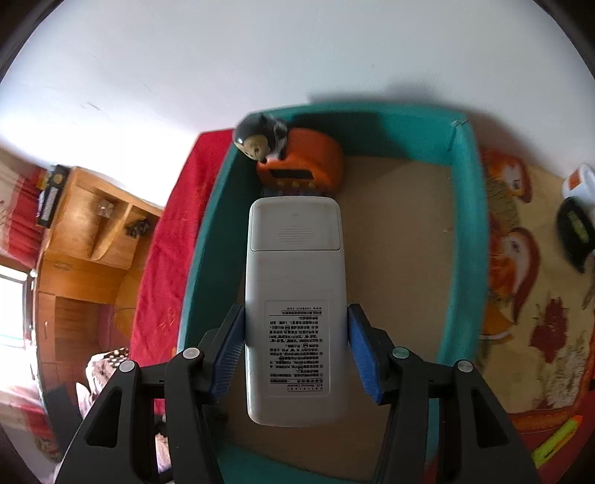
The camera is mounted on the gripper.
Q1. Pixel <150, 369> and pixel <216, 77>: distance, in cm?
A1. 26.5 cm.

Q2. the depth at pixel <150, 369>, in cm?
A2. 6.8 cm.

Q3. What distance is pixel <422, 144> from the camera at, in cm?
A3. 15.5 cm.

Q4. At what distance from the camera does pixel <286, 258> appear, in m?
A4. 0.119 m.

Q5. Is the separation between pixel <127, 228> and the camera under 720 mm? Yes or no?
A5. No.

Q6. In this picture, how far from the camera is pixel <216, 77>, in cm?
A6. 18.6 cm.

